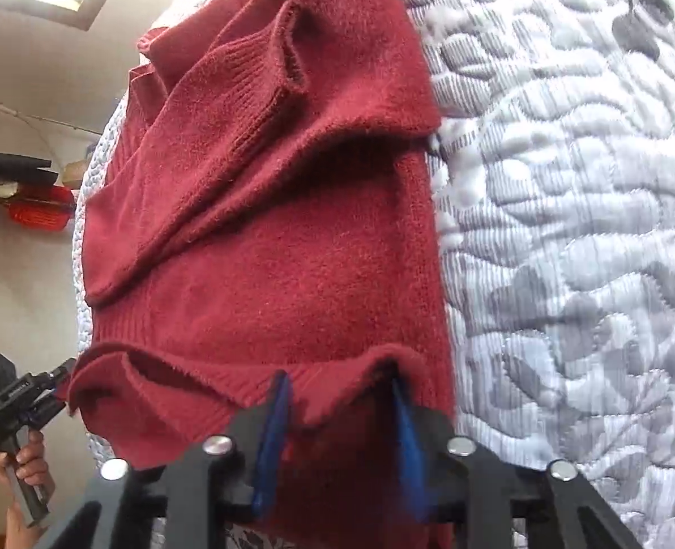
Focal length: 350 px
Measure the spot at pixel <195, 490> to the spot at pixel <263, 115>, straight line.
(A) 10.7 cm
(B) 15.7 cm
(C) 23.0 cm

B

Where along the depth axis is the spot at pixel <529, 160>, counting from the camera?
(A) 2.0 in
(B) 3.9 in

B

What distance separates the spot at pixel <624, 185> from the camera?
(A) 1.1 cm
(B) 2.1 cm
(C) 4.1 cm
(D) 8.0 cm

D

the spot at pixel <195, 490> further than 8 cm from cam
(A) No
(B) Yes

A

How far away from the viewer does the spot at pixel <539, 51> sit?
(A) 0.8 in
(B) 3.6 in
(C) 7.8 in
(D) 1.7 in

B

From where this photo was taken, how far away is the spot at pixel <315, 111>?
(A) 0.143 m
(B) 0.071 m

A

